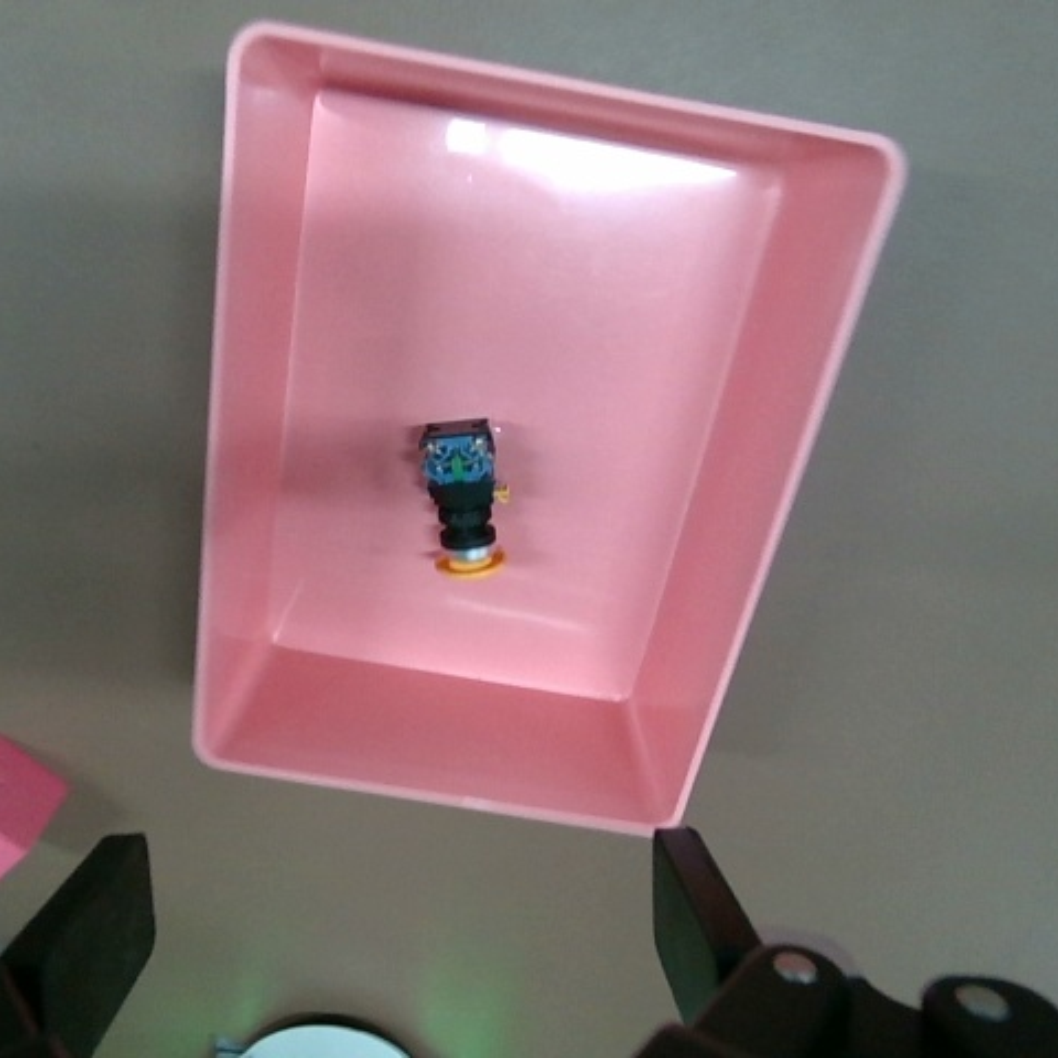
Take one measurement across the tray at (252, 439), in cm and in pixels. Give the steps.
Physical size ≈ 24.1 cm
Edges: (212, 389), (791, 497)
Size in the image = √((791 - 212)² + (497 - 389)²) = 589 px
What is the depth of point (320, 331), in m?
0.43
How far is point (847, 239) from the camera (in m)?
0.33
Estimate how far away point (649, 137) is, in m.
0.37
